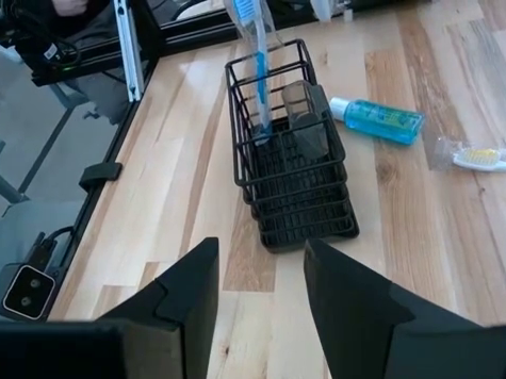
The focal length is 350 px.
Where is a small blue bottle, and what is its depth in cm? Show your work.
Location: (380, 118)
Edges: (371, 135), (378, 104)
Size in the image = sqrt((378 - 371)**2 + (135 - 104)**2) = 32 px
True size ~ 3.2 cm
Depth = focal length * true size / size in the image = 350 * 3.2 / 32 = 35.0 cm
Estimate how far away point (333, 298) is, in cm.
7.9
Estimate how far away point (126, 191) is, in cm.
41.9
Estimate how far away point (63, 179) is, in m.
1.897
